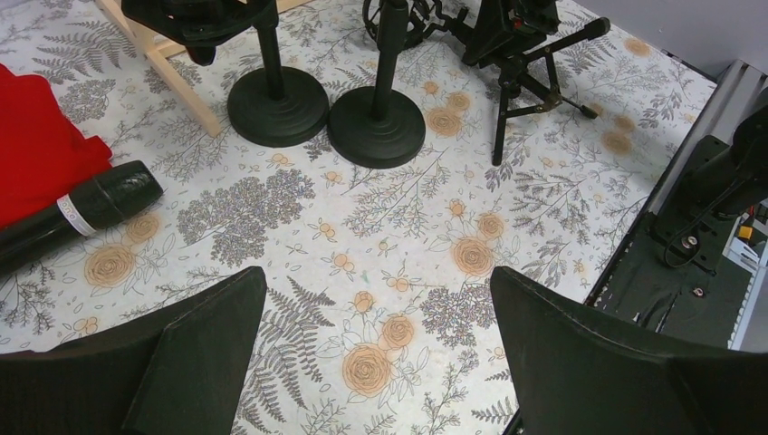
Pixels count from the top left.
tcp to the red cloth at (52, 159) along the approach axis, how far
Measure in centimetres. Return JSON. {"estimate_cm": 17.0}
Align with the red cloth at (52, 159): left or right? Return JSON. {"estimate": "left"}
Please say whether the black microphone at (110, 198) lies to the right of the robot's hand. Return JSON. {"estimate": false}
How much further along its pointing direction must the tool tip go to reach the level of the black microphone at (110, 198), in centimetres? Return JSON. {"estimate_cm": 13.7}
